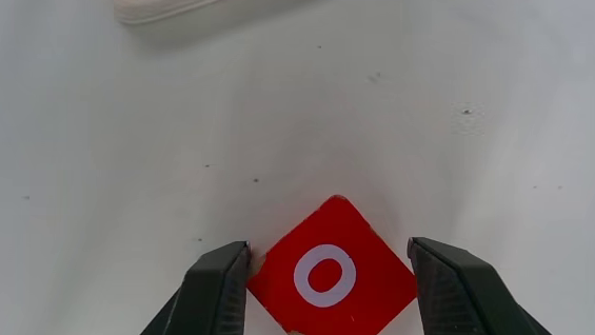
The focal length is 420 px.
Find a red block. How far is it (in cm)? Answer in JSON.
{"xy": [331, 282], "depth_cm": 10.3}
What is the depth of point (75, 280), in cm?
10.5
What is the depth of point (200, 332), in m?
0.066
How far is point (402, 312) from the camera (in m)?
0.104
